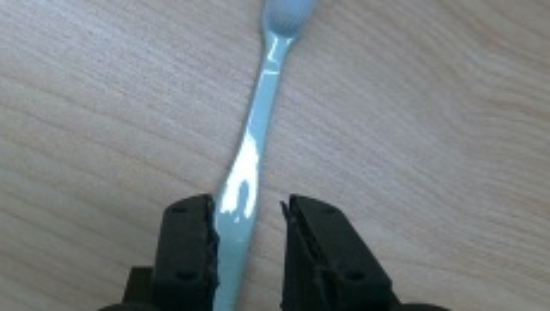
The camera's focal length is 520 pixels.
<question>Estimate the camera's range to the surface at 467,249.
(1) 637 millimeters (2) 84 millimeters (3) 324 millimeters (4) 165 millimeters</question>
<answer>(4)</answer>
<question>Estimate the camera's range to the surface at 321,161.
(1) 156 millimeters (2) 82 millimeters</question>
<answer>(1)</answer>
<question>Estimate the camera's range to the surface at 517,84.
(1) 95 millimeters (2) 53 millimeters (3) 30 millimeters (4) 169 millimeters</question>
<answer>(4)</answer>
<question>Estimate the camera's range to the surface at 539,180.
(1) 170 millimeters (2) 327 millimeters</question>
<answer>(1)</answer>
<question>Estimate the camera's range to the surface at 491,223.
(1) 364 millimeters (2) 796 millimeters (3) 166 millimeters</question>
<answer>(3)</answer>
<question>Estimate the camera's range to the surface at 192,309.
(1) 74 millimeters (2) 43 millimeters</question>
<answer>(1)</answer>
